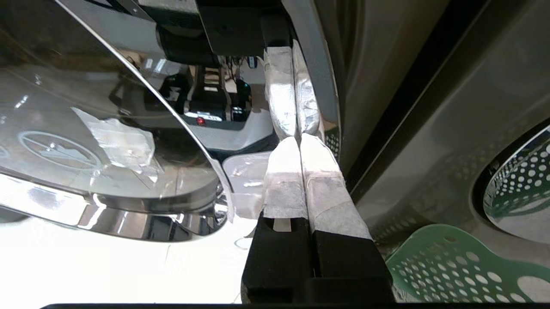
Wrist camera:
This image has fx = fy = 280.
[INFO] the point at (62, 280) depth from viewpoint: 684 mm
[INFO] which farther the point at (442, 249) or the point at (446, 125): the point at (442, 249)
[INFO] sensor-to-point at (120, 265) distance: 706 mm
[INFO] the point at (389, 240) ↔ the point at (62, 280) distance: 768 mm
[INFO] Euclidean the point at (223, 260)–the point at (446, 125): 629 mm
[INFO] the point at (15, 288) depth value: 673 mm
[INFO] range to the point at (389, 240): 517 mm
